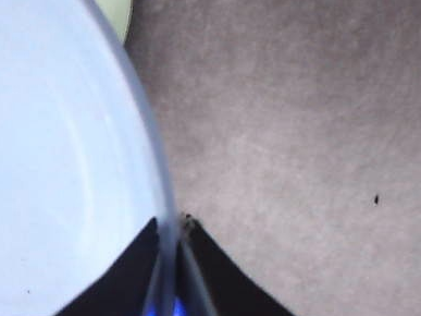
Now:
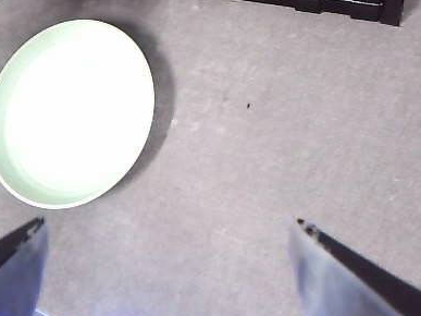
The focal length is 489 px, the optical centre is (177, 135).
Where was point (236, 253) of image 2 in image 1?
[261, 165]
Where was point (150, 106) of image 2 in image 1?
out of view
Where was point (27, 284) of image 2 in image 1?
on the gripper
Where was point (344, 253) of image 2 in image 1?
on the gripper
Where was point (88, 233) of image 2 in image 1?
hidden
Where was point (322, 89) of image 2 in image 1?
out of view
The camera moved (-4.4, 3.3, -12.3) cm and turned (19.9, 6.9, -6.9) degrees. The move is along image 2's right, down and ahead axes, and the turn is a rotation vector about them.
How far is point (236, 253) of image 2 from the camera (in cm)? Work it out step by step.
In image 1: (261, 165)
Lens distortion: small
With the camera's turn undone = (261, 165) rotated by (-19.9, -6.9, 6.9) degrees = (190, 352)
Shift in y = 352 − 253 = 99 px
Pixels from centre = 352 − 135 = 217 px
Depth = (focal length × move down − pixels from centre × move ahead) ÷ shift = (489 × 3.3 − 217 × (-12.3)) ÷ 99 = (1613.7 − (-2669.1)) ÷ 99 = 4282.8 ÷ 99 = 43.3 cm
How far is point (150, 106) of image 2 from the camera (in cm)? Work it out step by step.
In image 1: out of view, so can't triangulate
Estimated depth ≈ 48.8 cm
